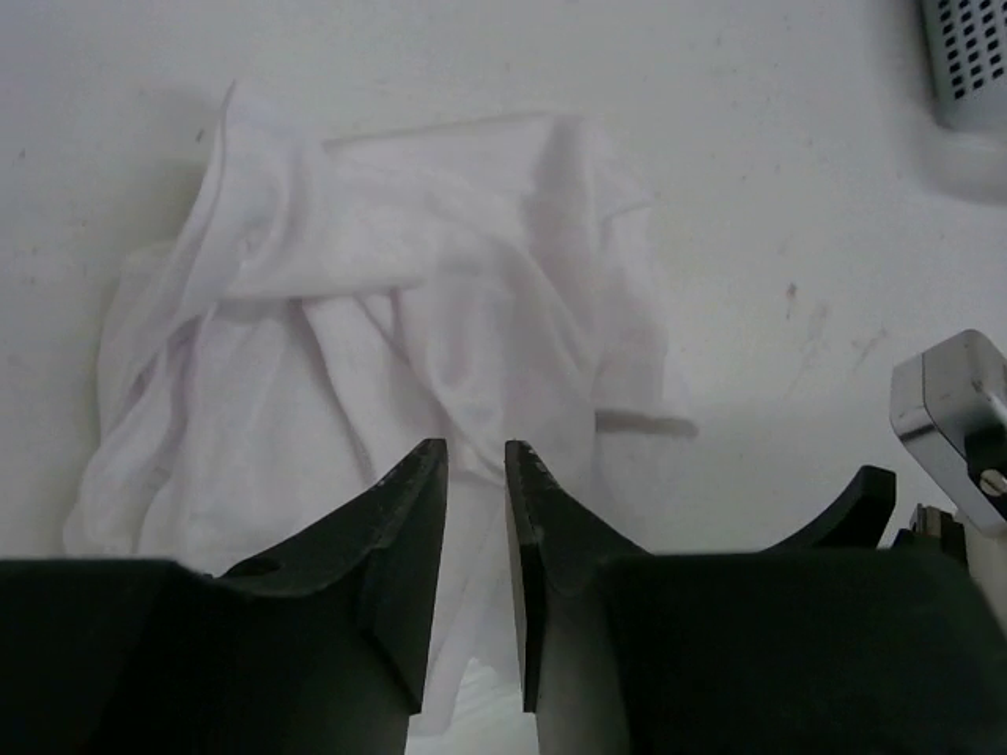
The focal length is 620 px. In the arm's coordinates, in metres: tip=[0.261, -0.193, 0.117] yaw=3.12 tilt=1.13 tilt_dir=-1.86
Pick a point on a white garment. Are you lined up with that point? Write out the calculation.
White garment: pixel (357, 299)
Going straight down, the gripper lands at: (350, 469)
Offset right in the picture: about 0.000 m
Offset up in the picture: about 0.068 m
Picture right, in the arm's axes = (cos(yaw), sin(yaw)) = (cos(3.12), sin(3.12)) = (-1.000, 0.022)
Picture up, in the arm's axes = (-sin(yaw), cos(yaw)) = (-0.022, -1.000)
Move = offset right * picture right + offset up * picture up = 0.000 * (-1.000, 0.022) + 0.068 * (-0.022, -1.000) = (-0.001, -0.068) m
Target = tip + move = (0.261, -0.193) + (-0.001, -0.068) = (0.260, -0.261) m
Length of the move = sqrt((-0.001)^2 + (-0.068)^2) = 0.068 m
Lined up (within 0.02 m)? 0.068 >= 0.02, so no
